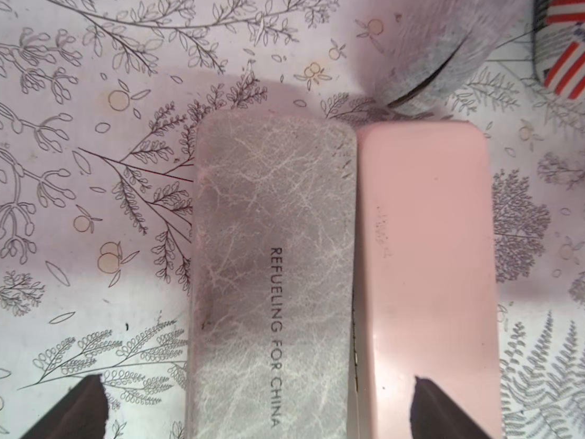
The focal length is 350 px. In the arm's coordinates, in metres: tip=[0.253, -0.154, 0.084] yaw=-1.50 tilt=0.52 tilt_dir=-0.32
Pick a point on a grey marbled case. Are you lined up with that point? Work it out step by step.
Grey marbled case: at (271, 272)
Spot straight below the gripper: (243, 327)
Gap right in the picture ≈ 0.011 m
Gap up in the picture ≈ 0.020 m
Picture right, in the arm's axes = (cos(yaw), sin(yaw)) = (cos(-1.50), sin(-1.50)) = (0.071, -0.997)
Picture up, in the arm's axes = (-sin(yaw), cos(yaw)) = (0.997, 0.071)
Move = gap right · picture right + gap up · picture up = 0.011 · (0.071, -0.997) + 0.020 · (0.997, 0.071) = (0.021, -0.010) m
Goal = tip + move = (0.253, -0.154) + (0.021, -0.010) = (0.274, -0.164) m
Distance to move = √(0.021² + (-0.010)²) = 0.023 m
Lined up (within 0.02 m)? 0.023 ≥ 0.02, so no
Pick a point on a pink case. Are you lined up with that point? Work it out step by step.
Pink case: at (425, 246)
Spot straight below the gripper: (243, 327)
Gap right in the picture ≈ 0.082 m
Gap up in the picture ≈ 0.027 m
Picture right, in the arm's axes = (cos(yaw), sin(yaw)) = (cos(-1.50), sin(-1.50)) = (0.071, -0.997)
Picture up, in the arm's axes = (-sin(yaw), cos(yaw)) = (0.997, 0.071)
Move = gap right · picture right + gap up · picture up = 0.082 · (0.071, -0.997) + 0.027 · (0.997, 0.071) = (0.033, -0.080) m
Goal = tip + move = (0.253, -0.154) + (0.033, -0.080) = (0.286, -0.234) m
Distance to move = √(0.033² + (-0.080)²) = 0.087 m
Lined up (within 0.02 m)? 0.087 ≥ 0.02, so no
